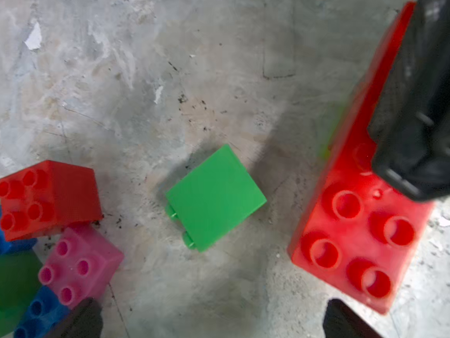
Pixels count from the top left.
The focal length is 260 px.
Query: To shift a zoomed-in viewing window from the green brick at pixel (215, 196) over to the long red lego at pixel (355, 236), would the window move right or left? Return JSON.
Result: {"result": "right"}
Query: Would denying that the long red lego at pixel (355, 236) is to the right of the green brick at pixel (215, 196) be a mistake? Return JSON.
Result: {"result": "yes"}
